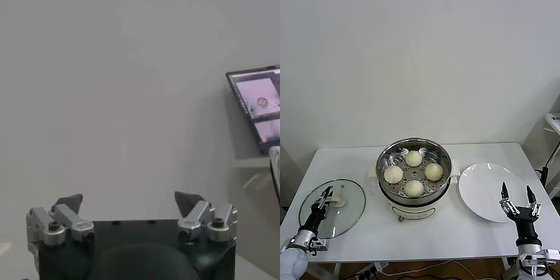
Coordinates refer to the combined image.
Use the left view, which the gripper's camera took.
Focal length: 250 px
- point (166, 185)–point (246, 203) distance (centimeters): 23.9
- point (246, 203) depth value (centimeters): 73.3
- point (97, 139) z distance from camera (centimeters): 66.3
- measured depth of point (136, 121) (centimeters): 69.3
